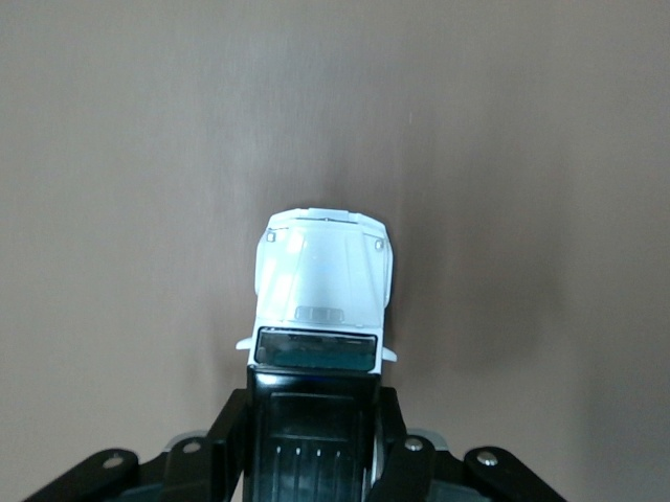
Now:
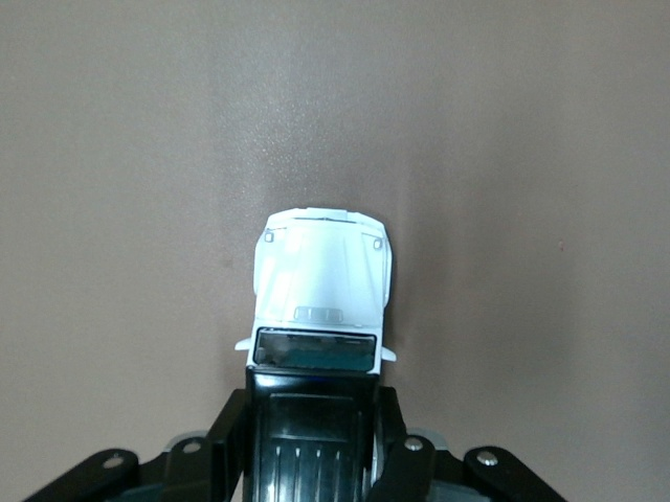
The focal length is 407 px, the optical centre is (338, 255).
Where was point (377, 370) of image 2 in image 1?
moved
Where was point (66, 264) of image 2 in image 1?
out of view
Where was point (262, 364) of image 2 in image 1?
moved
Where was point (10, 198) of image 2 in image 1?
out of view
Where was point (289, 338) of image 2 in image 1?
moved
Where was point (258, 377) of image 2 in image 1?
moved
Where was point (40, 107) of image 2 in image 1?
out of view
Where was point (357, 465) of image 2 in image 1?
moved
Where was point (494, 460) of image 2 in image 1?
on the gripper
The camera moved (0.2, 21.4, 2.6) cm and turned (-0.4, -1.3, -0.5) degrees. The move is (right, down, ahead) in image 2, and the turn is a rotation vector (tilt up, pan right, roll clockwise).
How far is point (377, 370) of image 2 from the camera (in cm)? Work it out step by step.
Same point in image 1: it moved, so can't triangulate
Estimated depth ≈ 13.6 cm
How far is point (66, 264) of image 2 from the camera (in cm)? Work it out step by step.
Same point in image 1: out of view, so can't triangulate
Estimated depth ≈ 17.0 cm
